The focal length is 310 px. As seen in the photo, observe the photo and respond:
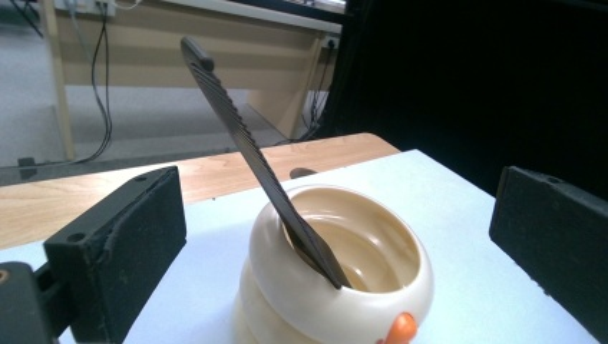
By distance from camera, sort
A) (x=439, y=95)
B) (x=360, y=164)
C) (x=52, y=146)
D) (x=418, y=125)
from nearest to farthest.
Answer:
1. (x=360, y=164)
2. (x=439, y=95)
3. (x=418, y=125)
4. (x=52, y=146)

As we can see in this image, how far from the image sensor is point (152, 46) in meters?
1.268

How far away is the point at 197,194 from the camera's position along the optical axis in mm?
341

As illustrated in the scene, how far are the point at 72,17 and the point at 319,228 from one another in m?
1.319

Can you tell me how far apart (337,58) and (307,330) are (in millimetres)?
1427

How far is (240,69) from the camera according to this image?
1.568m

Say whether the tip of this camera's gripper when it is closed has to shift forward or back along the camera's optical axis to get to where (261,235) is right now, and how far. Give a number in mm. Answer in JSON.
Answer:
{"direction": "forward", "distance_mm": 46}

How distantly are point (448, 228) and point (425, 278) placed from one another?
0.252m

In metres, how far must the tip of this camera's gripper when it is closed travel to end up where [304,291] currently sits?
0.058

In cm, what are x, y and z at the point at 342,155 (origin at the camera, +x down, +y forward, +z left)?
(-2.7, 50.9, -6.2)

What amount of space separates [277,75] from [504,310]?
160.9 cm

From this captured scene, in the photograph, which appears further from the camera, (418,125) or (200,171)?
(418,125)

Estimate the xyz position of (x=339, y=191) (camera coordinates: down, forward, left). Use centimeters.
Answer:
(1.2, 20.1, -2.3)

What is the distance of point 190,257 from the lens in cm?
25.0

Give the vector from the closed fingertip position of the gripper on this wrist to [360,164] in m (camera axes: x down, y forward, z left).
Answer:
(-0.014, 0.352, -0.074)

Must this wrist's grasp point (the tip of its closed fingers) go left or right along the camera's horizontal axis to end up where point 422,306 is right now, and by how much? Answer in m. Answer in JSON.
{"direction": "right", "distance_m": 0.047}

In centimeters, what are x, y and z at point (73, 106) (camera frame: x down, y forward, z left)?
(-31.8, 149.6, 111.5)

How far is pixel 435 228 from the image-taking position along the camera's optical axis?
0.374 m

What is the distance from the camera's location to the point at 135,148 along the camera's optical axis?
152.1 cm

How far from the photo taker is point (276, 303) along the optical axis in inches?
5.79

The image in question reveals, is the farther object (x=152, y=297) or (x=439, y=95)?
(x=439, y=95)

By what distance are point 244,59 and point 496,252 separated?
4.773 feet

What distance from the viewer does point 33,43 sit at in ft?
7.459

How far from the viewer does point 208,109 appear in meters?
2.060

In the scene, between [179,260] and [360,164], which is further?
[360,164]

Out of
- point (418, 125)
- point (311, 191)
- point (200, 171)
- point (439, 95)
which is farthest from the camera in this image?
point (418, 125)

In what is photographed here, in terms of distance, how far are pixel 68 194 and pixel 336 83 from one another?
4.241 ft
